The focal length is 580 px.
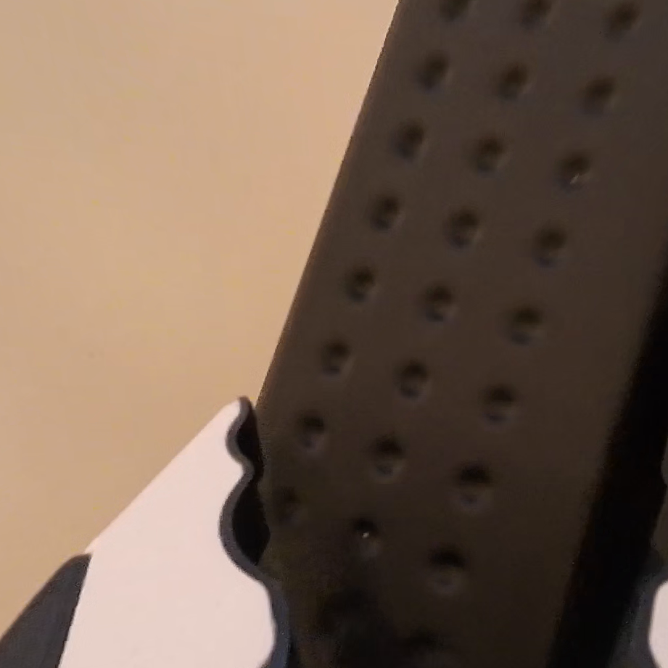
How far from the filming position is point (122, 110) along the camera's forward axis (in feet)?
0.89

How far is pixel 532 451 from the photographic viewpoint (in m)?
0.14

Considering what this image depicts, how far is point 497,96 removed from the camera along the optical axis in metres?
0.17

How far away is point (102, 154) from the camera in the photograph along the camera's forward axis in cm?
26.9

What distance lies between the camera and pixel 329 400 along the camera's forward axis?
16.6 centimetres

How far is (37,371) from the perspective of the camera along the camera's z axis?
247mm

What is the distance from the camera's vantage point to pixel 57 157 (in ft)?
0.92

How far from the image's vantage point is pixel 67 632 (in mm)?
77

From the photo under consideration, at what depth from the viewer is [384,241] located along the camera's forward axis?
0.575ft
